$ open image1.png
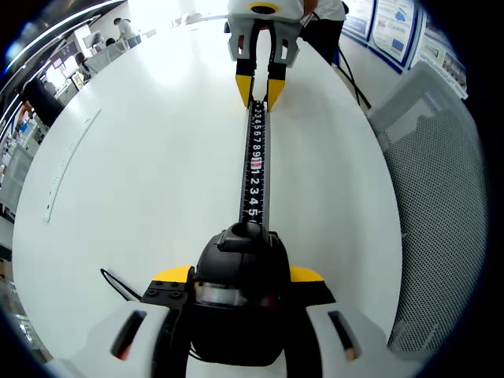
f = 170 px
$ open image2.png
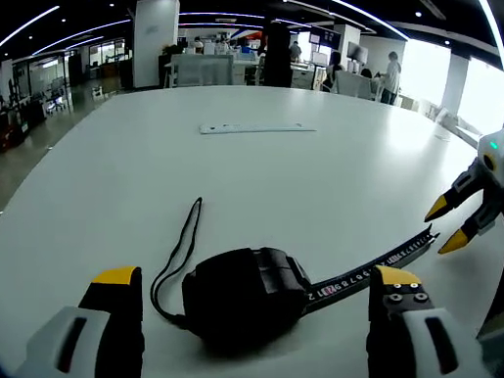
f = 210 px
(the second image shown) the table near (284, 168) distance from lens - 35 centimeters
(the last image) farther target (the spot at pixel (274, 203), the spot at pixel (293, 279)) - the spot at pixel (274, 203)
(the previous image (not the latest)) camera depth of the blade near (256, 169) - 16 centimeters
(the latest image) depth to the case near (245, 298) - 10 centimeters
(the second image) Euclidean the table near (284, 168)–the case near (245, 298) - 28 centimeters
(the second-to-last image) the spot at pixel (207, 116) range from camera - 21 centimeters
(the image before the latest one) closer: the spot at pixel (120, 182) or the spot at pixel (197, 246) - the spot at pixel (197, 246)
